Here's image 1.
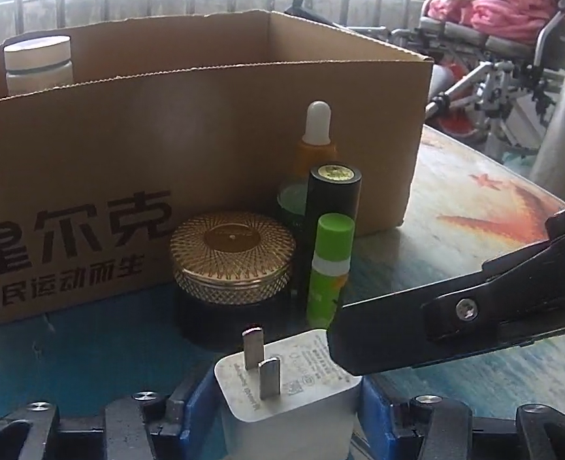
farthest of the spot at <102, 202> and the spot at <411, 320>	spot at <102, 202>
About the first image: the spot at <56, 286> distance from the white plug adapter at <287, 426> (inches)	5.6
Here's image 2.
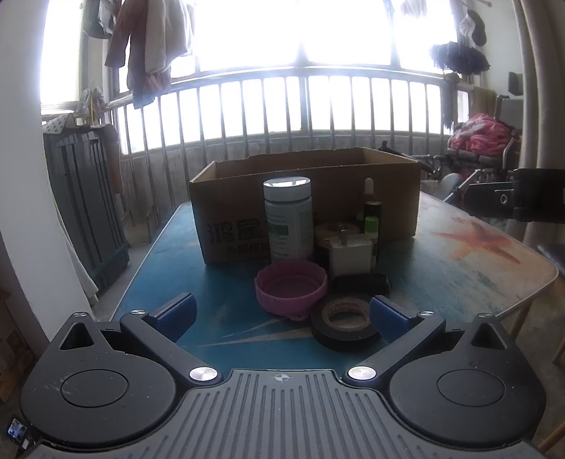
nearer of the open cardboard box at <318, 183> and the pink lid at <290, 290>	pink lid
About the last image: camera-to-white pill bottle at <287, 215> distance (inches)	10.6
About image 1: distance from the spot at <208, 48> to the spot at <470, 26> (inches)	42.2
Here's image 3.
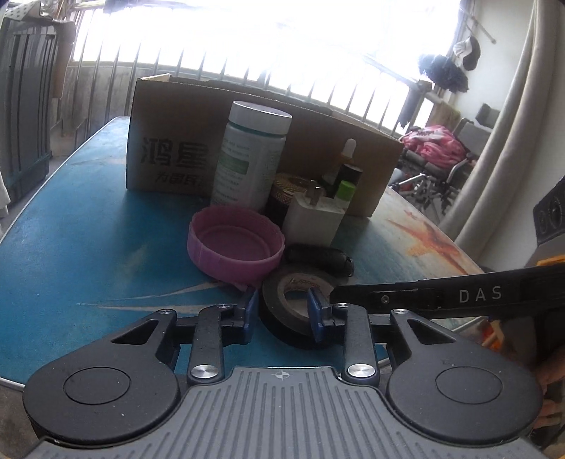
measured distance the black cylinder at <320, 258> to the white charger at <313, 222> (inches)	1.1
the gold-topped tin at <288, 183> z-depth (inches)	9.2
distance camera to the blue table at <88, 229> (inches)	6.5
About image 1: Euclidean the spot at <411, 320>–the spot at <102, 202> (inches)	5.6
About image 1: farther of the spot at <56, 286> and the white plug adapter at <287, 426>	spot at <56, 286>
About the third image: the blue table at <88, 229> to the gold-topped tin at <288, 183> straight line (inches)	6.9
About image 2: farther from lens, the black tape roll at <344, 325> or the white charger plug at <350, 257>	white charger plug
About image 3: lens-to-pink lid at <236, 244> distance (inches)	8.0
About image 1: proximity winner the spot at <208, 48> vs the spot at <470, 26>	spot at <208, 48>
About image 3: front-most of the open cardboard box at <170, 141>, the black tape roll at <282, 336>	black tape roll
